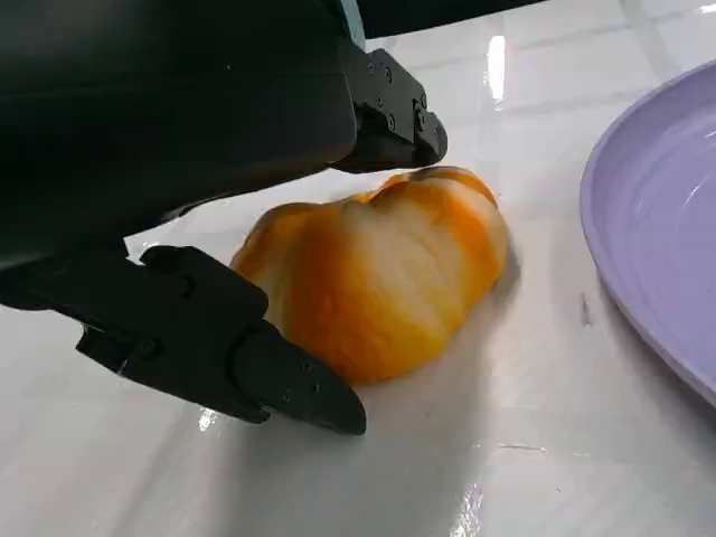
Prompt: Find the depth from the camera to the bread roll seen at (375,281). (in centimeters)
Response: 12.4

